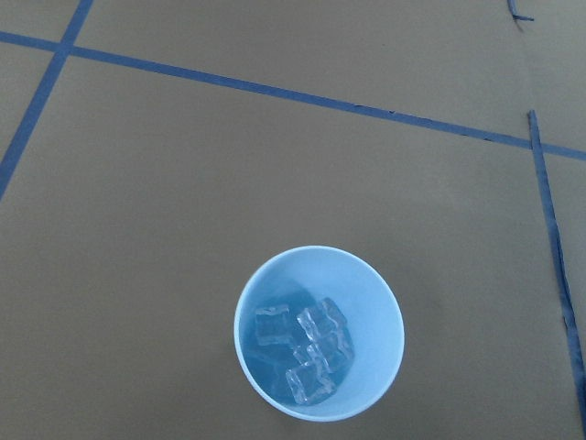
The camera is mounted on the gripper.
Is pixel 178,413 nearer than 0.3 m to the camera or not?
yes
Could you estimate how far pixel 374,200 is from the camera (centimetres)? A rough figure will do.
around 32 cm
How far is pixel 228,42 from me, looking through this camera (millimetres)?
around 359 mm
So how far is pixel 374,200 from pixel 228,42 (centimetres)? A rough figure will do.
around 18 cm
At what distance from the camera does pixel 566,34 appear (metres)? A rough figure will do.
around 0.45 m
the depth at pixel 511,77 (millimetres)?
around 406 mm
